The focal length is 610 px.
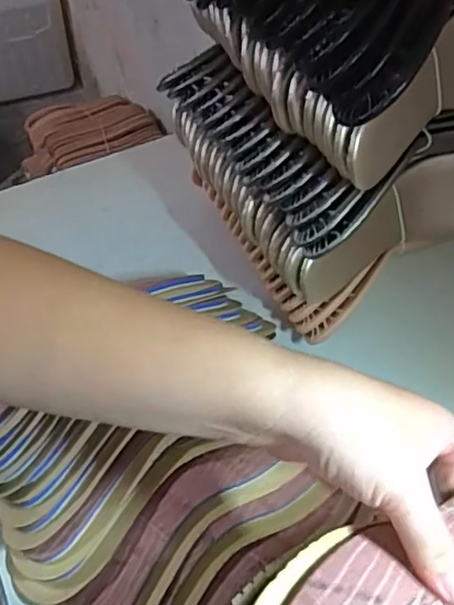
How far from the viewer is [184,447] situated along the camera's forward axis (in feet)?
1.463

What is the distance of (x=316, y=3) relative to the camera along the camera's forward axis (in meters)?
0.306

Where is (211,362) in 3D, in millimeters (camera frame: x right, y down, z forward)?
(-7, 26, 266)

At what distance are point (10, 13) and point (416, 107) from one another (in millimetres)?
1477

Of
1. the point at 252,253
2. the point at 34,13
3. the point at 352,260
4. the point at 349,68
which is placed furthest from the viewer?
the point at 34,13

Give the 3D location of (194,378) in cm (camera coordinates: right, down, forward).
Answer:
(-1.5, 3.3, 26.7)

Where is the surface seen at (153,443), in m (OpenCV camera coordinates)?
(-0.054, 0.103, 0.445)

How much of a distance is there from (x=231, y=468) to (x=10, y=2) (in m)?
1.500

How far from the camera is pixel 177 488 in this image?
437mm

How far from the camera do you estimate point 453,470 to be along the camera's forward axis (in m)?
0.329

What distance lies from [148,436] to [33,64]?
152.2 centimetres

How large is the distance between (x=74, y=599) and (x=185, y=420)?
21.6cm

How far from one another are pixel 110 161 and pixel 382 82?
0.411 m

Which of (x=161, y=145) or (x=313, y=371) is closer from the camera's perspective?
(x=313, y=371)

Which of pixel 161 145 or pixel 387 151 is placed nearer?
pixel 387 151

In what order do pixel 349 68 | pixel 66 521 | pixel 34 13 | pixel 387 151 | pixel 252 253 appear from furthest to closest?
pixel 34 13, pixel 252 253, pixel 66 521, pixel 387 151, pixel 349 68

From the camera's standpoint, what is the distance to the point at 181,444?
0.447 metres

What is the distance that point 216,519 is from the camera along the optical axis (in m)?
0.426

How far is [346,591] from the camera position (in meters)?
0.274

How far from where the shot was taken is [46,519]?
16.85 inches

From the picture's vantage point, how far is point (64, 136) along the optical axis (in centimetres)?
140.3

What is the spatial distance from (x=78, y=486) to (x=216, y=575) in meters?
0.114
